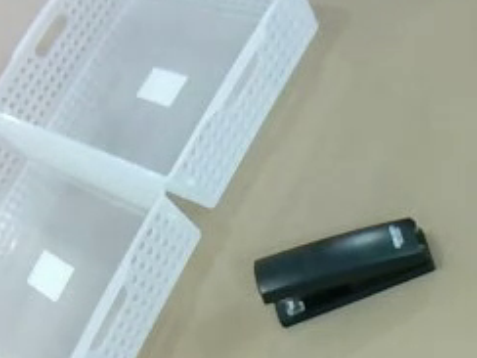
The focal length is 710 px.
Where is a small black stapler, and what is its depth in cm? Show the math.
Location: (311, 280)
Edges: (263, 296), (422, 237)
Apparent size = sqrt((422 - 263)^2 + (296 - 237)^2) = 170 px
Actual size ≈ 11.2 cm
Depth = focal length * actual size / apparent size = 710 * 11.2 / 170 = 46.8 cm
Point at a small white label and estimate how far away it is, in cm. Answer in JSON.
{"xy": [51, 272], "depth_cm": 61.9}
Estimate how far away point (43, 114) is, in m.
0.698
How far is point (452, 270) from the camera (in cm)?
48.2
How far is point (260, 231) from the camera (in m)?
0.553
